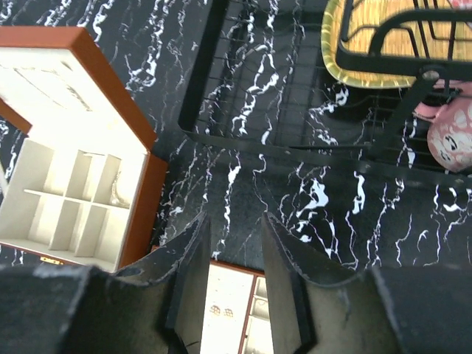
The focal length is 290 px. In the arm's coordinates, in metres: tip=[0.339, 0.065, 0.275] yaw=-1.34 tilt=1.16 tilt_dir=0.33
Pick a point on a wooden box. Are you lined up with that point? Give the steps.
Wooden box: at (81, 202)
Where the gripper would land, going straight down: (280, 245)
Offset right in the picture ~ -0.296 m
Offset up in the picture ~ 0.068 m
Picture right, in the arm's axes = (cos(yaw), sin(yaw)) = (cos(-1.34), sin(-1.34)) = (0.229, -0.973)
Picture up, in the arm's axes = (-sin(yaw), cos(yaw)) = (0.973, 0.229)
Move = offset right * picture right + offset up * picture up = -0.296 * (0.229, -0.973) + 0.068 * (0.973, 0.229) = (-0.002, 0.304) m
Target = tip + move = (0.339, 0.065) + (-0.002, 0.304) = (0.337, 0.369) m
Distance to move = sqrt((-0.002)**2 + 0.304**2) = 0.304 m
Lined up (within 0.02 m)? 0.304 >= 0.02, so no
